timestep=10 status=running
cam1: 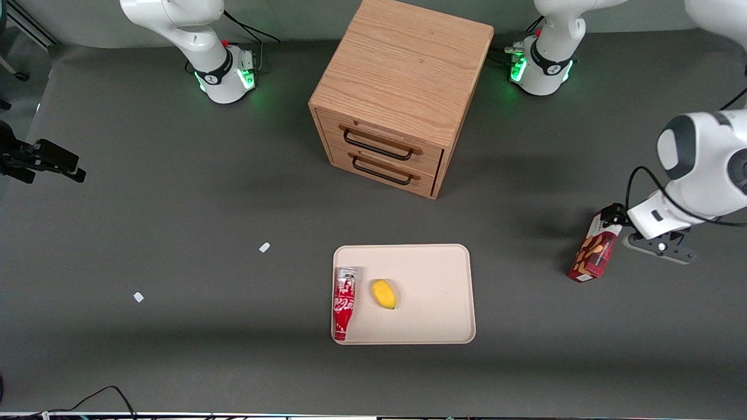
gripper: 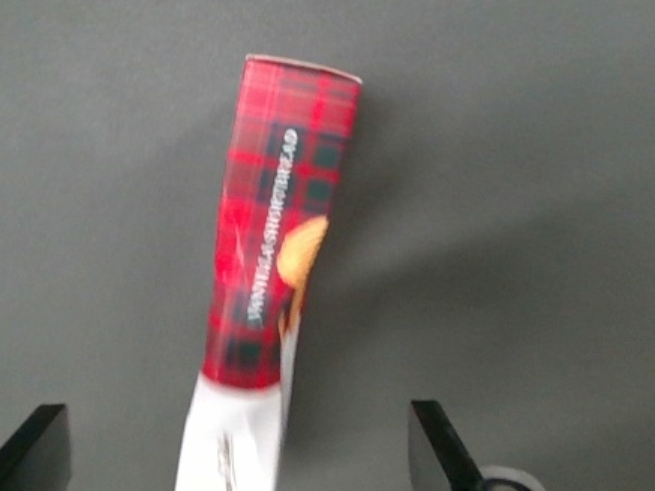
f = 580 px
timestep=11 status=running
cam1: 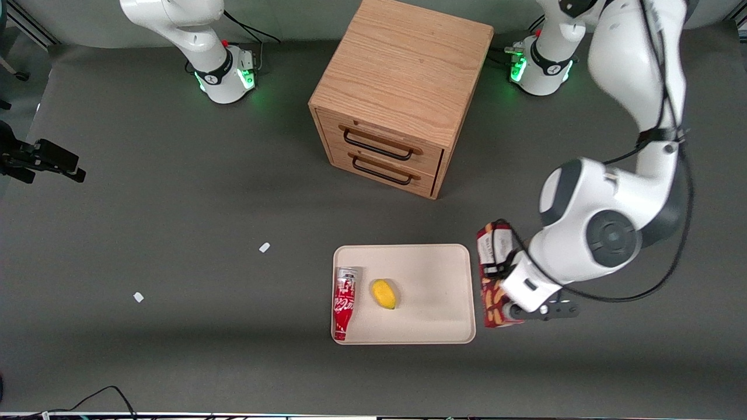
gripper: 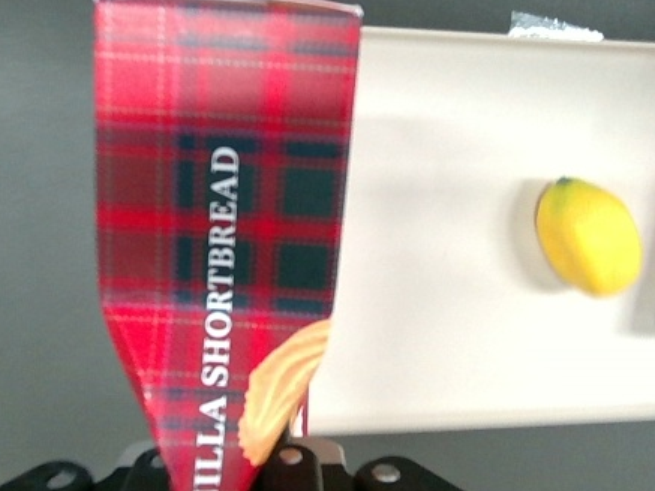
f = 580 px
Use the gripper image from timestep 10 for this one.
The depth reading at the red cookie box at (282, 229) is 8.3 inches.
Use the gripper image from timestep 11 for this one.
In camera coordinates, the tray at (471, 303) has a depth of 16.2 inches.
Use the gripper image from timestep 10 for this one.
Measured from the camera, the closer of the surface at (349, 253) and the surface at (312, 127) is the surface at (312, 127).
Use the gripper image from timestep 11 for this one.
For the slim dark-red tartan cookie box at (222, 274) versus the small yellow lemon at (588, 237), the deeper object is the small yellow lemon.
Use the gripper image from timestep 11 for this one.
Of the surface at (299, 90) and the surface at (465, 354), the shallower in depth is the surface at (299, 90).
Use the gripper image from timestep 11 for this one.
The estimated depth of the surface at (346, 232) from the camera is 15.0 inches.
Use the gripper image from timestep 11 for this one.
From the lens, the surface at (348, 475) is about 4.7 inches away.
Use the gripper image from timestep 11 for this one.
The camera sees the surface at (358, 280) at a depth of 15.4 inches.
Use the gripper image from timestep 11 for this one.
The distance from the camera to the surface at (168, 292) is 3.6 inches.
